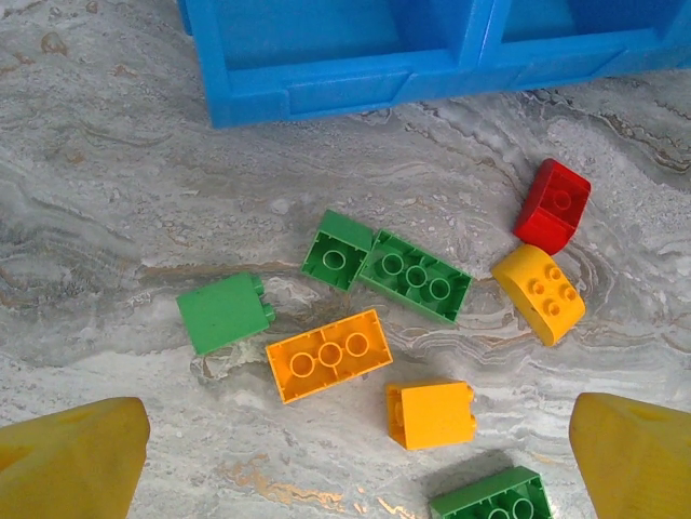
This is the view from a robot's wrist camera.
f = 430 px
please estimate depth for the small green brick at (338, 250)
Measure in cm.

approx. 24.1 centimetres

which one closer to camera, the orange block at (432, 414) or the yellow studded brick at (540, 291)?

the orange block

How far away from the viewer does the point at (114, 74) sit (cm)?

approx. 25.8 centimetres

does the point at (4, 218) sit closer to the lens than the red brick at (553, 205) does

yes

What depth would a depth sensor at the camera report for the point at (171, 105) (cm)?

approx. 26.1 centimetres

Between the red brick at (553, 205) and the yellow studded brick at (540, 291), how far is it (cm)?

approx. 6.0 centimetres

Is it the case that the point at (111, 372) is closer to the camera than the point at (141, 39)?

yes

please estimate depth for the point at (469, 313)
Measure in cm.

approx. 27.6 centimetres

